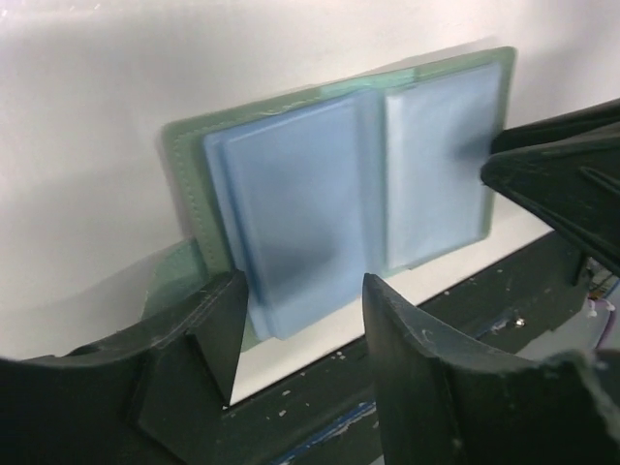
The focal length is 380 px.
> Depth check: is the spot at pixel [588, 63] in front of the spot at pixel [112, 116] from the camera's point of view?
Nope.
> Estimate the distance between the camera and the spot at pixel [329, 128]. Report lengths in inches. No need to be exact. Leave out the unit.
6
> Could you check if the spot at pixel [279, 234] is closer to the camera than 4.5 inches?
Nope.
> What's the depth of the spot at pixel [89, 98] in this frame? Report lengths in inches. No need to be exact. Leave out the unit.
4
